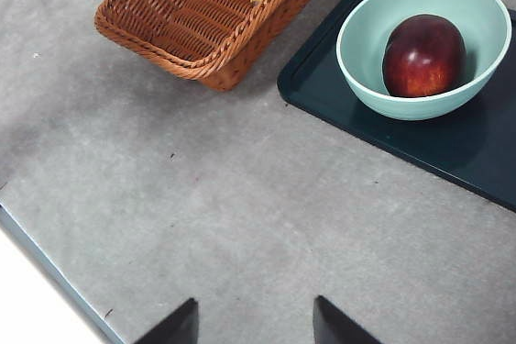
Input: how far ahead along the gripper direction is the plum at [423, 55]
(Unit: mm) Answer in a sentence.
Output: Ignoring sideways offset, the plum at [423, 55] is ahead of the fingertips along the tool axis by 215 mm.
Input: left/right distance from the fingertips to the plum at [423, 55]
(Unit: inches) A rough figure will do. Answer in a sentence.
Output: Measured left/right from the fingertips, the plum at [423, 55] sits 5 in right.
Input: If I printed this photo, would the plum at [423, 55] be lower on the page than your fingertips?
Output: No.
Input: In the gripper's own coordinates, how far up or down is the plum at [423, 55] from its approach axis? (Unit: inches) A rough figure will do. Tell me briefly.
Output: The gripper should go 3 in up.
